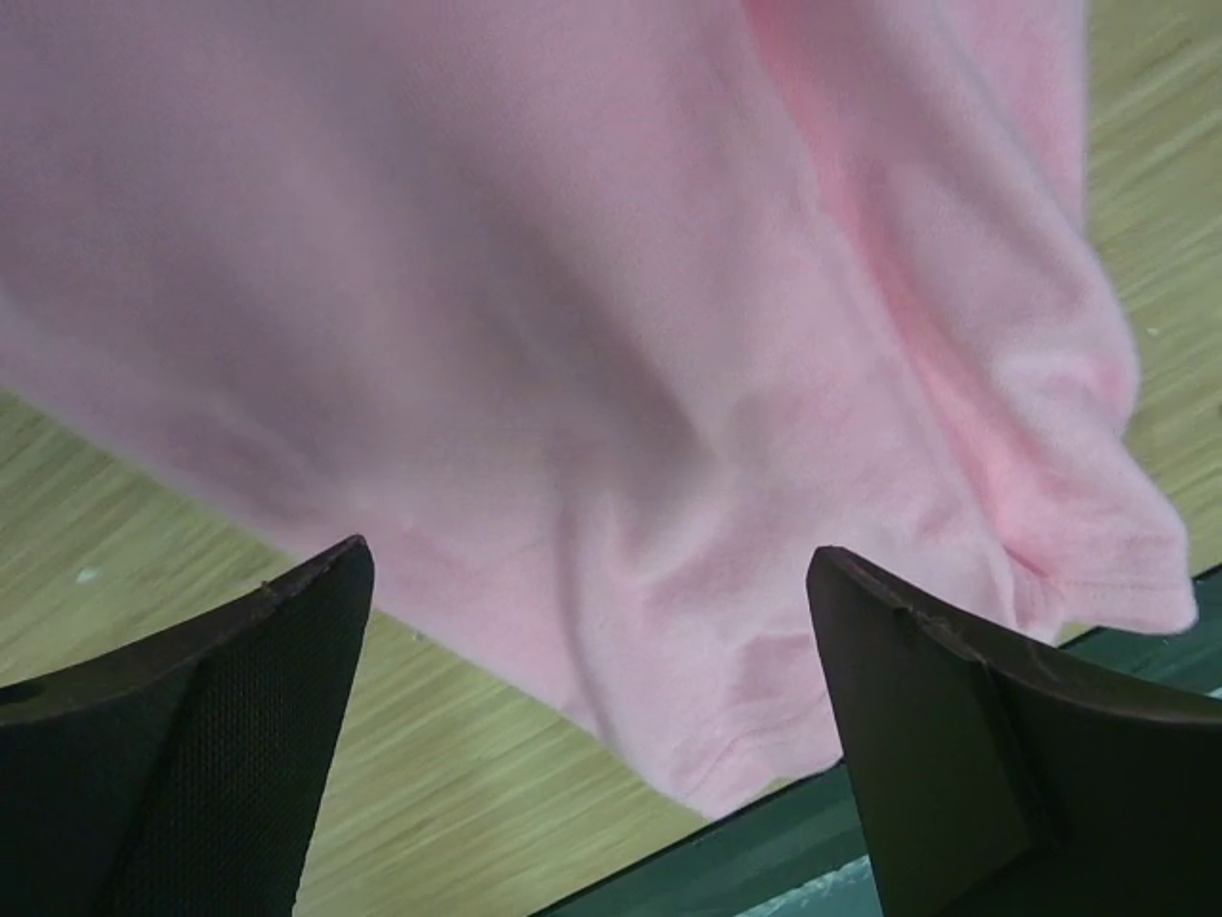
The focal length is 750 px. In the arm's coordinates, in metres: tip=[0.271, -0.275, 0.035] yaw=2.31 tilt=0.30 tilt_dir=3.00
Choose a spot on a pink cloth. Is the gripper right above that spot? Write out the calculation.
Pink cloth: pixel (613, 306)
Going straight down, the gripper lands at: (565, 459)
Gap right in the image ≈ 0.010 m
Gap up in the image ≈ 0.038 m
Image right, in the arm's axes = (cos(yaw), sin(yaw)) = (cos(2.31), sin(2.31)) = (-0.674, 0.739)
Image up, in the arm's axes = (-sin(yaw), cos(yaw)) = (-0.739, -0.674)
Move = gap right × image right + gap up × image up = 0.010 × (-0.674, 0.739) + 0.038 × (-0.739, -0.674) = (-0.035, -0.018) m
Goal = tip + move = (0.271, -0.275) + (-0.035, -0.018) = (0.236, -0.293) m
Distance to move = √((-0.035)² + (-0.018)²) = 0.039 m
Lined up (within 0.02 m)? 0.039 ≥ 0.02, so no
